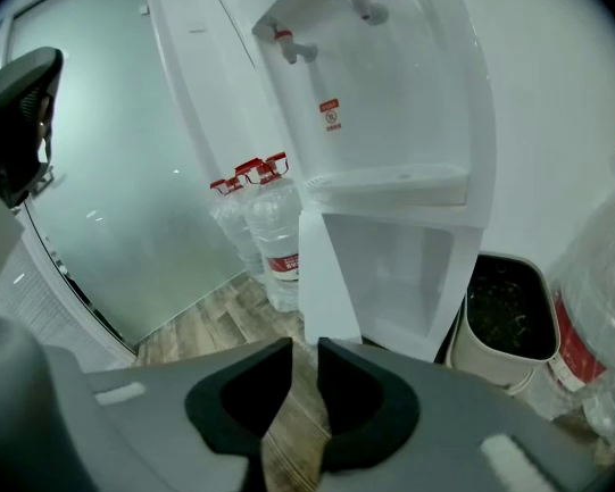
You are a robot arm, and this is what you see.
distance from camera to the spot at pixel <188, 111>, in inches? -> 23.6 inches.
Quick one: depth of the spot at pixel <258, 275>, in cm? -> 77.7 centimeters.
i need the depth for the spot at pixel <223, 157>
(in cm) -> 76.3 centimeters.
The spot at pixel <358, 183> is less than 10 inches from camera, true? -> Yes.
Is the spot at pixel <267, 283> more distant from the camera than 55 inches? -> No.
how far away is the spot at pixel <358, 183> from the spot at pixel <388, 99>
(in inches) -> 4.4 inches.
